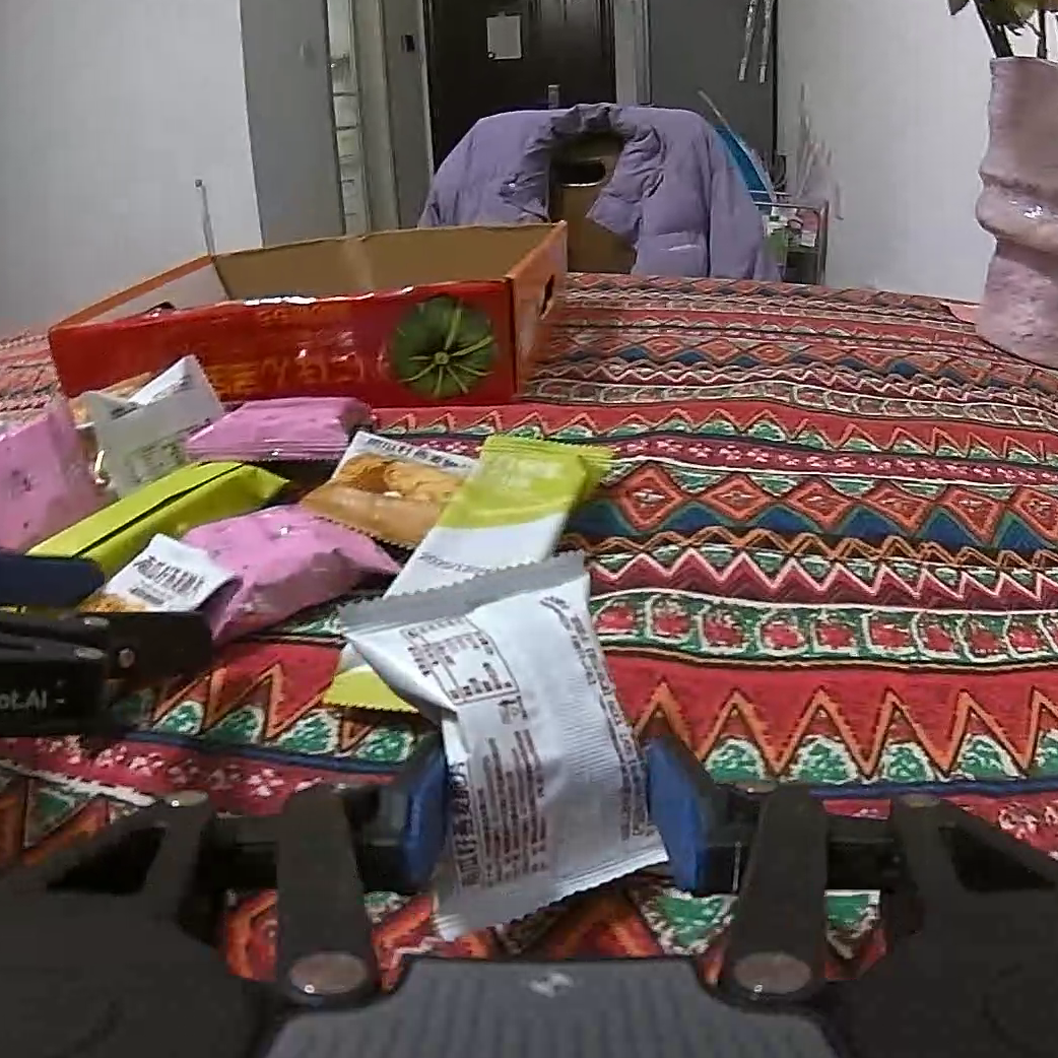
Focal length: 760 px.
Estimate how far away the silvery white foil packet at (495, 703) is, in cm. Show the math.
Real size ≈ 6.2 cm
Edge pixels: (461, 583), (553, 902)
Size in the image = sqrt((553 - 461)^2 + (902 - 583)^2) = 332 px
Depth = focal length * real size / size in the image = 760 * 6.2 / 332 = 14.2 cm
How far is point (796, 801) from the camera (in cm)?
9.0
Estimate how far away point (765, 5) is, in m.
2.205
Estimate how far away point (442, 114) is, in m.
4.103
